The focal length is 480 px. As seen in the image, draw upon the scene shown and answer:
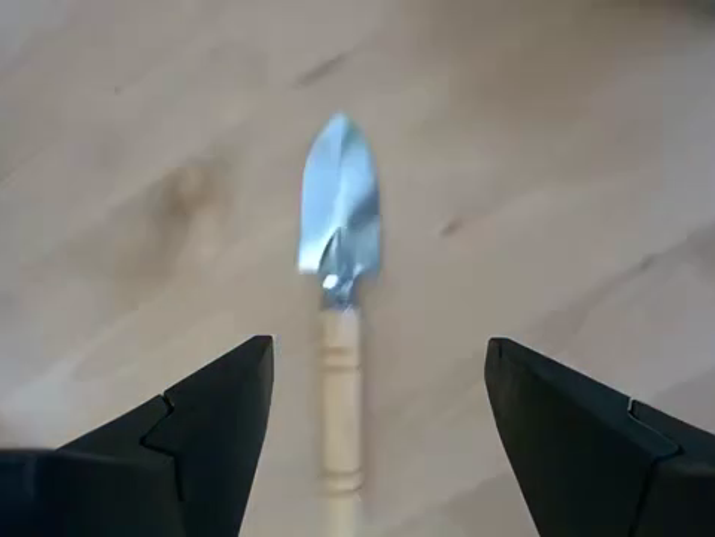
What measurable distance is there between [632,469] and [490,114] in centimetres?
16.7

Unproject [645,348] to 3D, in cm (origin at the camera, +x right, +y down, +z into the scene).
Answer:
(11.2, 3.1, 19.3)

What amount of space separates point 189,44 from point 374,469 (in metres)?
0.210

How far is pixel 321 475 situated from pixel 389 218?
0.378 feet

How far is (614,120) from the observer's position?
0.195 m

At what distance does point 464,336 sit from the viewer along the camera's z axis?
202mm

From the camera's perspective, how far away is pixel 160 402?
0.071 metres

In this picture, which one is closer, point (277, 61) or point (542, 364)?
point (542, 364)

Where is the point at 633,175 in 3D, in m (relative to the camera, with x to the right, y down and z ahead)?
(0.108, -0.037, 0.194)

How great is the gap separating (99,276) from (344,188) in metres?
0.127

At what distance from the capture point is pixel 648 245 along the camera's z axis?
0.193 meters

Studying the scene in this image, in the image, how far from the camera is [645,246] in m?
0.193

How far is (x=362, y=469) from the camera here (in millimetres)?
201

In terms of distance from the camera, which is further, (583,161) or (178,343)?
(178,343)

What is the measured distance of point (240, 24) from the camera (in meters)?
0.219

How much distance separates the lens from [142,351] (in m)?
0.222

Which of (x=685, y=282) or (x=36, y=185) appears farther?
(x=36, y=185)

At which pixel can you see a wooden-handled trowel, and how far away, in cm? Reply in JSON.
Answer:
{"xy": [337, 300], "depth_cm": 20.0}
